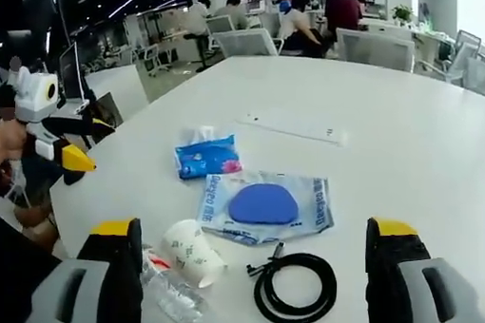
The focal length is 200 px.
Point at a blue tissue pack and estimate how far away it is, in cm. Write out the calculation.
Pixel: (208, 157)
Edge pixels: (177, 164), (236, 152)
Size in pixels = √((236 - 177)² + (164 - 152)²) = 60 px
Real size ≈ 12.9 cm
Depth = focal length · real size / size in pixels = 200 · 12.9 / 60 = 43.0 cm
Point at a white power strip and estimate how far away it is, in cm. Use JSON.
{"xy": [294, 128], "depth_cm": 50.5}
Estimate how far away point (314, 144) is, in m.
0.445
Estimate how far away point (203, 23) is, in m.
3.052
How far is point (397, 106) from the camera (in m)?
0.510
